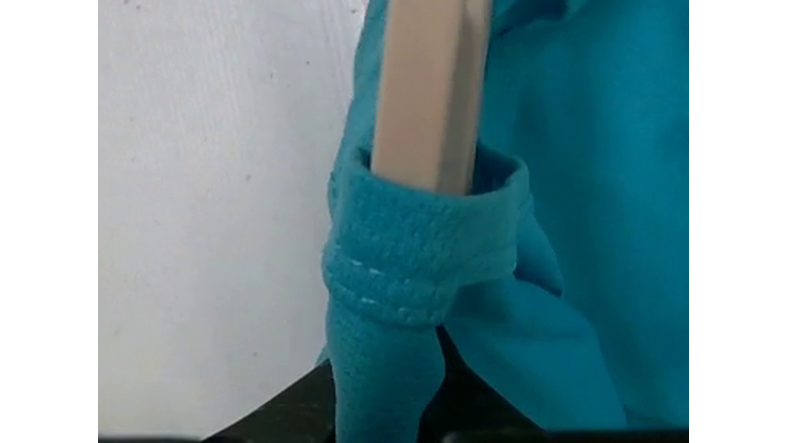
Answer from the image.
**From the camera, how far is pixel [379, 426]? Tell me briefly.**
About 77 millimeters from the camera.

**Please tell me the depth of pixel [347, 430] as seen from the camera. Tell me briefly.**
Roughly 76 millimeters.

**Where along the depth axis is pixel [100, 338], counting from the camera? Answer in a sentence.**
It's 313 millimeters away.

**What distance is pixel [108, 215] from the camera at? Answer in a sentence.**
The depth is 304 millimeters.

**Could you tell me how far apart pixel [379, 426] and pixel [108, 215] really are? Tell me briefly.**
264 millimeters or so.

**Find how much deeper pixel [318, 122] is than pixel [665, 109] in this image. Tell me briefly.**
Approximately 54 millimeters.

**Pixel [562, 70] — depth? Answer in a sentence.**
I'd say 226 millimeters.

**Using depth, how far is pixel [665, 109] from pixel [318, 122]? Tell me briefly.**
Around 137 millimeters.

